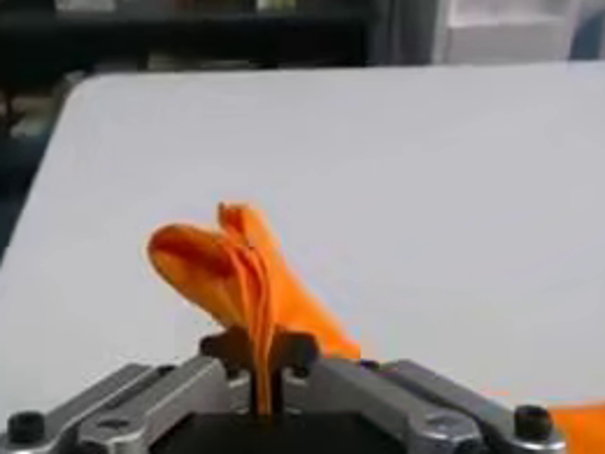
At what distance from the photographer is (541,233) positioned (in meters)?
0.444

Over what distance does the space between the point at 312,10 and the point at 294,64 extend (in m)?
0.299

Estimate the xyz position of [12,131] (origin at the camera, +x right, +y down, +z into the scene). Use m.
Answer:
(-0.744, -0.243, 1.888)

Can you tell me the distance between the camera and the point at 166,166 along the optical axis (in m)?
0.493

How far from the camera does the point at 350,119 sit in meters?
0.547

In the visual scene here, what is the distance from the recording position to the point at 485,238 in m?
0.439

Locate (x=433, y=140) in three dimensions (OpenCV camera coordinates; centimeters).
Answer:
(8.6, -5.8, 52.4)

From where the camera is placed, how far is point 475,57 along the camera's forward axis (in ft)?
5.265

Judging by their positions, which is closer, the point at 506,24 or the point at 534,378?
the point at 534,378

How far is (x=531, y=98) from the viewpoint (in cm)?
57.3

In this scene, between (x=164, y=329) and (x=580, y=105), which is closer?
(x=164, y=329)

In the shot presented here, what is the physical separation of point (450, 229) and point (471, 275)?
0.039 metres

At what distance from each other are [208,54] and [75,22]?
393 millimetres

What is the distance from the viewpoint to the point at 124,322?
0.379 meters

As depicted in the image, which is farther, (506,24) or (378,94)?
(506,24)

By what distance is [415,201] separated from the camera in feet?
1.530

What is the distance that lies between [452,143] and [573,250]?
120 millimetres

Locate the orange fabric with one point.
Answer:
(236, 266)
